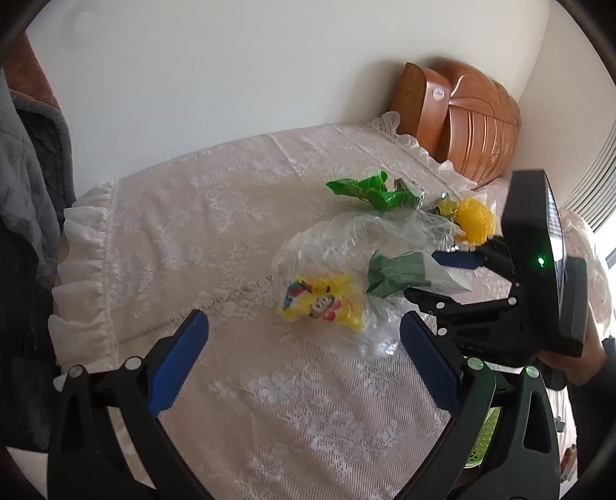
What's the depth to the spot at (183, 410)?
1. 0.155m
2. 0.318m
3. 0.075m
1. 0.155m
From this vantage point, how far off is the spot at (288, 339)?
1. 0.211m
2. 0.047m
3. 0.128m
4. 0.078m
1. 0.211m
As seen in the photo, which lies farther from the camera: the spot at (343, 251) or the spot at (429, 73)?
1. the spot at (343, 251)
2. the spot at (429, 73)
2. the spot at (429, 73)
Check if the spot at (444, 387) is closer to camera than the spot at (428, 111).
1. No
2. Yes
2. Yes
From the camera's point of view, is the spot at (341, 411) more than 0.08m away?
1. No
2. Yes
2. Yes
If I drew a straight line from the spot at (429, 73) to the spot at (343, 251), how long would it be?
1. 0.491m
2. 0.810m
1. 0.491m
